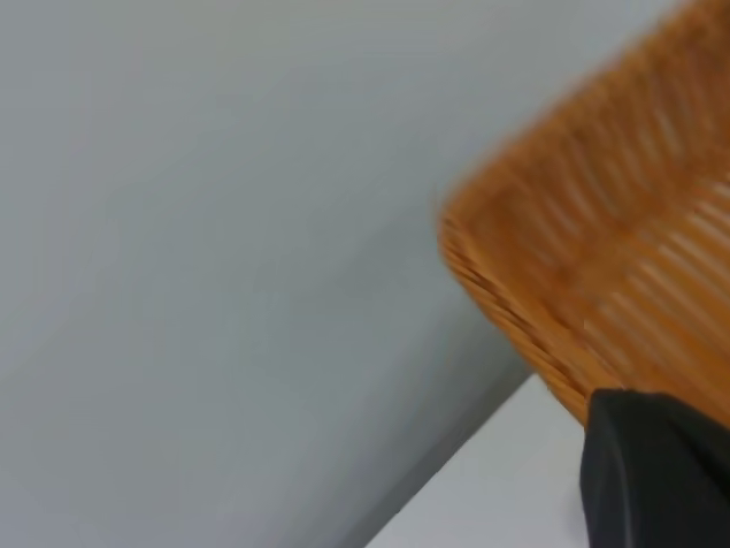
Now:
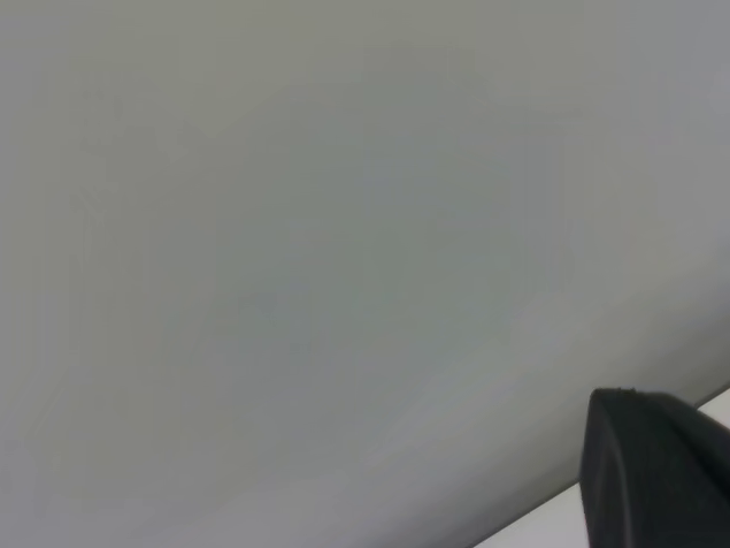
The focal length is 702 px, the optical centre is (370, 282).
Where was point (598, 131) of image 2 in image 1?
[338, 146]
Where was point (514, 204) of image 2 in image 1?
[272, 231]
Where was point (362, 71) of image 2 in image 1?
[44, 125]
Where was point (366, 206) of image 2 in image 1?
[98, 264]
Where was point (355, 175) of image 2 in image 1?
[73, 234]
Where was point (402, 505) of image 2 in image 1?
out of view
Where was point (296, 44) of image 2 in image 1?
out of view
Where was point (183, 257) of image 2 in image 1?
out of view
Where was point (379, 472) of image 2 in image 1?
[209, 530]
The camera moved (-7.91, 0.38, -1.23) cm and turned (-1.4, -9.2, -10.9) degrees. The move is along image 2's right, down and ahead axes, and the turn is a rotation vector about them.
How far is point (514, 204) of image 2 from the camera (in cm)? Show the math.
In image 1: (272, 231)
Lens distortion: small
Without the rotation = (272, 231) rotated by (1.4, 9.2, 10.9) degrees = (398, 207)
Disparity in x = 398 − 514 = -116 px
Pixels from centre = 398 − 370 = 28 px
Depth = (focal length × move right − pixels from centre × move ahead) / disparity = (702 × (-7.91) − 28 × (-1.23)) / (-116) = (-5552.82 − (-34.44)) / (-116) = -5518.38 / (-116) = 47.6 cm
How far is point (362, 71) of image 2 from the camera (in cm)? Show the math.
In image 1: (44, 125)
Lens distortion: small
Without the rotation = (44, 125) rotated by (1.4, 9.2, 10.9) degrees = (205, 70)
Disparity in x = 205 − 362 = -157 px
Pixels from centre = 205 − 370 = -165 px
Depth = (focal length × move right − pixels from centre × move ahead) / disparity = (702 × (-7.91) − (-165) × (-1.23)) / (-157) = (-5552.82 − 202.95) / (-157) = -5755.77 / (-157) = 36.7 cm
